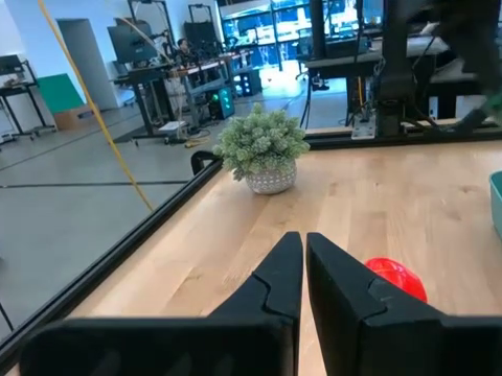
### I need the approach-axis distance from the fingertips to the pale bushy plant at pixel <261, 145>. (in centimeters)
In the gripper's forward direction, the gap from the tips to the pale bushy plant at pixel <261, 145> measures 41.6 cm.

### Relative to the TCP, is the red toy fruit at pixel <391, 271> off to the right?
yes

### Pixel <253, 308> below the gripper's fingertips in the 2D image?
Yes.

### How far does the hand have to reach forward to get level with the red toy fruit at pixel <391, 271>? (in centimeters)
The forward distance from the fingertips along the gripper's pointing direction to the red toy fruit at pixel <391, 271> is 16.6 cm.

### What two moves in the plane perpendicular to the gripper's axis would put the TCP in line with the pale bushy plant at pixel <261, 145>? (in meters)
The alignment correction needed for the pale bushy plant at pixel <261, 145> in gripper coordinates is 0.031 m to the left and 0.056 m down.

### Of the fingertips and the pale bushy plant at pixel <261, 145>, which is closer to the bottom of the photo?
The fingertips are nearer the bottom of the photo than the pale bushy plant at pixel <261, 145>.

